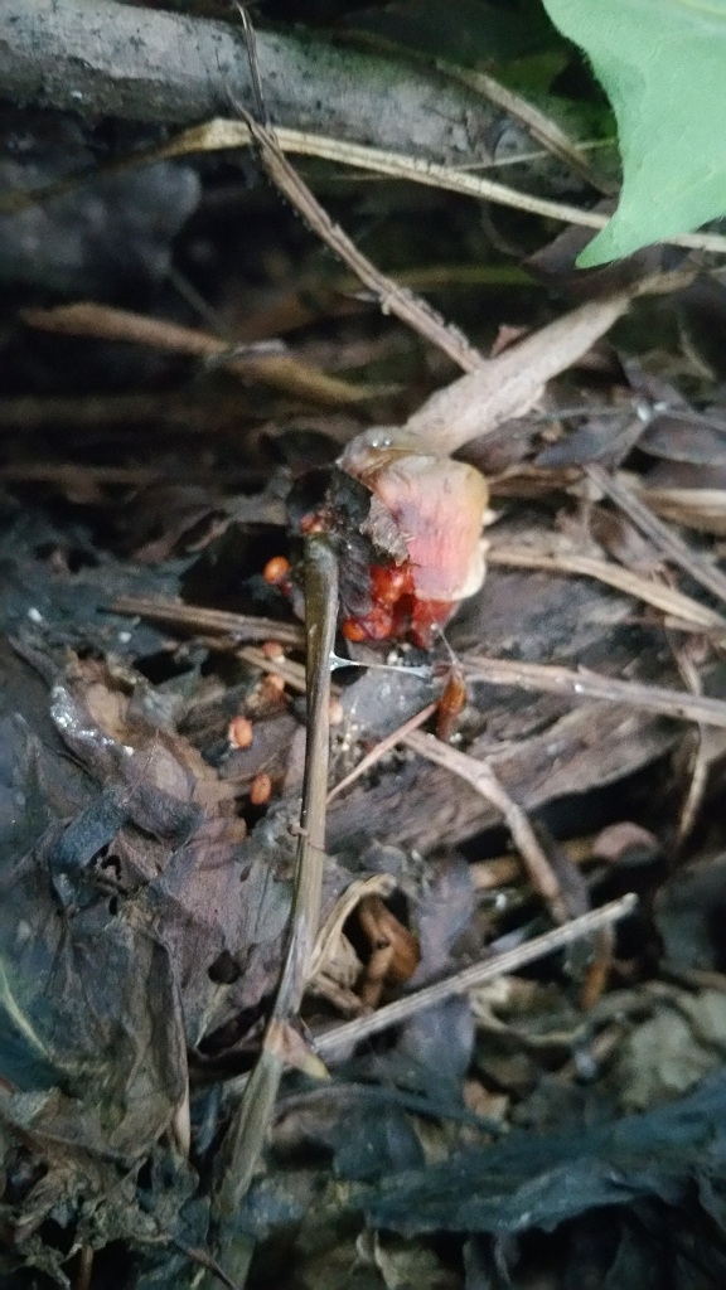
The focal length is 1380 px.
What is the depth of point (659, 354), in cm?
16.7
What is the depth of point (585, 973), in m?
0.165
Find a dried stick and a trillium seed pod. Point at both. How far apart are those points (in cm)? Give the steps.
Dried stick: pixel (301, 902), depth: about 14.4 cm
Trillium seed pod: pixel (421, 529), depth: about 15.0 cm
Offset across the image: about 4.1 cm
Depth offset = 15.0 - 14.4 = 0.6 cm
Straight-line distance = sqrt(offset across the image^2 + depth offset^2) = sqrt(4.1^2 + 0.6^2) = 4.1 cm
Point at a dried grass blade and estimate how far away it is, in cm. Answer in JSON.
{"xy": [197, 347], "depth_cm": 17.8}
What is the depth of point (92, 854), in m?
0.136
